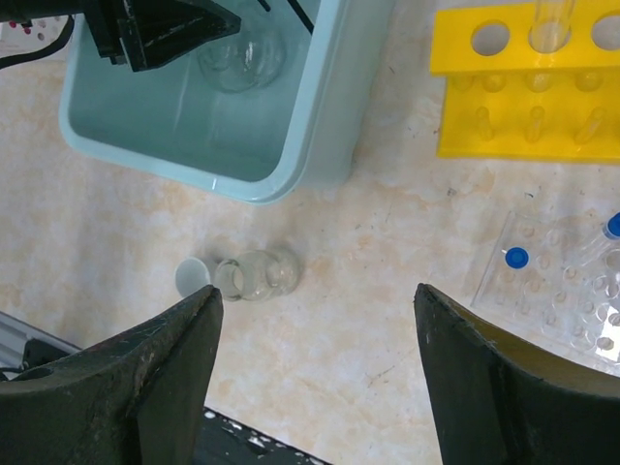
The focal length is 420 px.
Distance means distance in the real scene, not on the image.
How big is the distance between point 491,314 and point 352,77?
21.2 centimetres

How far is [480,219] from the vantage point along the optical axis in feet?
1.082

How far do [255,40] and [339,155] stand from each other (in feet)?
0.585

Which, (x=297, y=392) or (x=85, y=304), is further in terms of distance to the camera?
(x=85, y=304)

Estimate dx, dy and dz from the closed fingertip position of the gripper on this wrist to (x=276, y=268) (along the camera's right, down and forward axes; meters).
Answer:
(-0.032, 0.010, 0.221)

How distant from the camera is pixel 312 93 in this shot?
9.14 inches

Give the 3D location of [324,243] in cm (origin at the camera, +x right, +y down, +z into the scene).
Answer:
(1.3, 1.0, 38.9)

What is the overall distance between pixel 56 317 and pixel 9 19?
16.13 inches

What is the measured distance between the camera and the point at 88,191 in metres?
0.527

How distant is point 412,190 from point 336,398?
0.200 metres

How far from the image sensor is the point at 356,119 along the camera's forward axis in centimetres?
34.7

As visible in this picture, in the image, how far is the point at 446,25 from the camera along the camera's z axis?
0.256m

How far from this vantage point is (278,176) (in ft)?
0.791

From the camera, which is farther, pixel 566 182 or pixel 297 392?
pixel 297 392

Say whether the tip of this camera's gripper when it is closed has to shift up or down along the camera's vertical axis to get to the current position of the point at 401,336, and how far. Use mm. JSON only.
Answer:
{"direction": "down", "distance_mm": 68}

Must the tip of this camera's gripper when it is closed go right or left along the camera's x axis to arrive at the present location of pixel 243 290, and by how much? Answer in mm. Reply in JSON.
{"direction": "left", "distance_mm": 55}

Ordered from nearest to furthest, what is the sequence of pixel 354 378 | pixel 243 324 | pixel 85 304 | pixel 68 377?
pixel 68 377
pixel 354 378
pixel 243 324
pixel 85 304

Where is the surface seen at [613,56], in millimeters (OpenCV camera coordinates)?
(164, -95, 217)

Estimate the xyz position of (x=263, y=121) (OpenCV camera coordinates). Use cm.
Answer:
(-4.6, -10.9, 41.6)

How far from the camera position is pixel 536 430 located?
0.208 ft

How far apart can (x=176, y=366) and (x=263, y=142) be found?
1.098ft

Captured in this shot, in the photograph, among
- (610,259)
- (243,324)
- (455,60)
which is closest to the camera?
(455,60)

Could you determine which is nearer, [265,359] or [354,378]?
[354,378]

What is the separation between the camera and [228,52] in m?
0.429

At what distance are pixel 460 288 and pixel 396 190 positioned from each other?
0.321 feet

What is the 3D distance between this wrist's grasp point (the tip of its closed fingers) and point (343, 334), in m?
0.243

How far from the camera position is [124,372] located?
0.257ft
